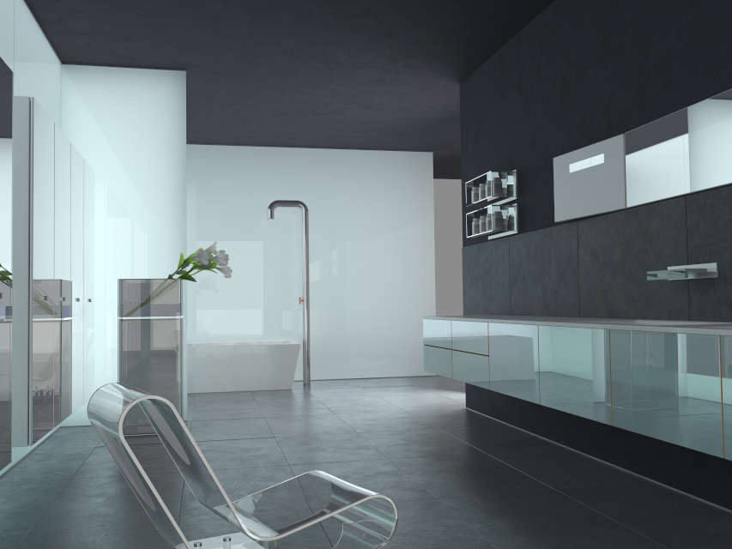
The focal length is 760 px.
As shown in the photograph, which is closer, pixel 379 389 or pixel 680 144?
pixel 680 144

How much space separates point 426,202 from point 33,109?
334 inches

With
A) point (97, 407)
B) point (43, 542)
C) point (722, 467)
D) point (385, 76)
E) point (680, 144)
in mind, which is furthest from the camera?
point (385, 76)

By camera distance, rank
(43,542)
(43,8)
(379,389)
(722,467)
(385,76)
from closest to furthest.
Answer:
(43,542) → (722,467) → (43,8) → (385,76) → (379,389)

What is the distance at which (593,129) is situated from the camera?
19.1ft

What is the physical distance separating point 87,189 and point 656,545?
565 centimetres

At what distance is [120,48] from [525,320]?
4.92 meters

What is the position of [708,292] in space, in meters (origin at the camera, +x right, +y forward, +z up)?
(2.03, 4.46, -0.11)

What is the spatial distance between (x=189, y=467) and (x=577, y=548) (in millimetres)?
1913

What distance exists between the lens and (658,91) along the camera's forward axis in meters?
4.98

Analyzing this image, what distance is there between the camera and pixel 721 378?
10.7ft

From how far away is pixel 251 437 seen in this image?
7.05 meters

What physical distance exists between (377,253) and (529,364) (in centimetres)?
747

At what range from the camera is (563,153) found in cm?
632

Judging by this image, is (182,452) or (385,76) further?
(385,76)

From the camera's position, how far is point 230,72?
8404 millimetres

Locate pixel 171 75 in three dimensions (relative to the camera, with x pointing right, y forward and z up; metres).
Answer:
(-2.10, 8.25, 2.15)

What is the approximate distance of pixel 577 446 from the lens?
6.12 metres

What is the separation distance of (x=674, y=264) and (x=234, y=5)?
4189 mm

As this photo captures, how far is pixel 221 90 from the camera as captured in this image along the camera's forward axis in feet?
29.9

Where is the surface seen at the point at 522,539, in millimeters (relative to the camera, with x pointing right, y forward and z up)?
(801, 3888, -1357)

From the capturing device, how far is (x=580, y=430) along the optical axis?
606 cm

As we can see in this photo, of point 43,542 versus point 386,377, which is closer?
point 43,542
